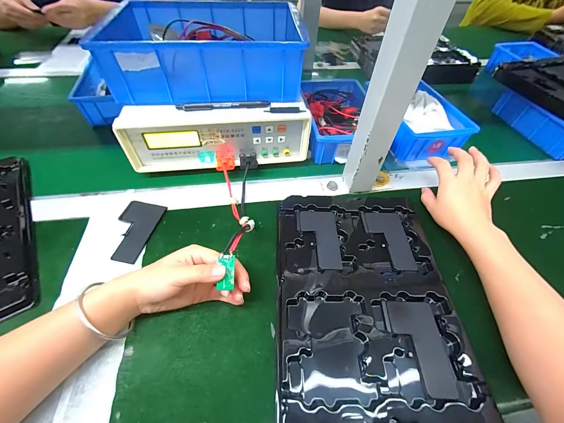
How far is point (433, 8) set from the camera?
0.236 meters

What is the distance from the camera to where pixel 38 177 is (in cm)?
44.7

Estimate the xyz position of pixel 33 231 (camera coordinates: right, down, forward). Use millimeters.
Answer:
(-365, 30, 381)

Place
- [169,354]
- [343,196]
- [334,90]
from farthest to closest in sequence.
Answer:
[334,90], [343,196], [169,354]

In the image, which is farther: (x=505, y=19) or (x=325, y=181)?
(x=505, y=19)

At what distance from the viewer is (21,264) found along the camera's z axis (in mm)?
331

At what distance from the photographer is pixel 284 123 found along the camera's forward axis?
1.340 ft

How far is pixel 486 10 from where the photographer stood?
964mm

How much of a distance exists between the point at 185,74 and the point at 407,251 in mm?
407

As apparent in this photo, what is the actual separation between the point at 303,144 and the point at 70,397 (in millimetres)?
425

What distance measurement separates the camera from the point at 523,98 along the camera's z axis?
1.802 feet

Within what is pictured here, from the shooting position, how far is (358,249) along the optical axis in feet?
1.186

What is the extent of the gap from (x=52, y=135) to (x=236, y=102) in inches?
16.86

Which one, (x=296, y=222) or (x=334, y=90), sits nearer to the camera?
(x=296, y=222)

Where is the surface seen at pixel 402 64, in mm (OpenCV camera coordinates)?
(127, -153, 271)

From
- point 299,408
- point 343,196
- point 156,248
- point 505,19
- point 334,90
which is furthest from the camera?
point 505,19

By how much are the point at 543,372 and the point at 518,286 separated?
0.256 ft

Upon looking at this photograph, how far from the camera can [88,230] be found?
1.237ft

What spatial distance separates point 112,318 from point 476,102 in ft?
2.759

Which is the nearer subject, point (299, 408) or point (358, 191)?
point (299, 408)

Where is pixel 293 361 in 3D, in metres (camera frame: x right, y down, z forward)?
(0.012, 0.158, 0.274)

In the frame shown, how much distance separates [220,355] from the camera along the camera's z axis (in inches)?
11.03

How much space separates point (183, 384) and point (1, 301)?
24.5 cm
